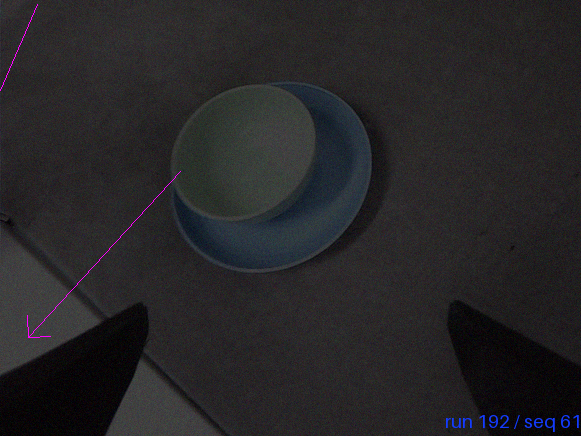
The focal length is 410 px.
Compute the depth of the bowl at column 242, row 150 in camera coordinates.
41.7cm
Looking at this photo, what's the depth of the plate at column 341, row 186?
38.1cm
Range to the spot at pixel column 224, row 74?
48.3cm
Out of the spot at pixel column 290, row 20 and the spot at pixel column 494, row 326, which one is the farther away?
the spot at pixel column 290, row 20
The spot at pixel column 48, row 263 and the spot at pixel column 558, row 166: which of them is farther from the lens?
the spot at pixel column 48, row 263
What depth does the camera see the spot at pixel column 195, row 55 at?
50.7cm
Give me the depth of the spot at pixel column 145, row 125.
48.5cm
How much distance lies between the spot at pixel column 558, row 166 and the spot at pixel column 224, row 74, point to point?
35.7cm
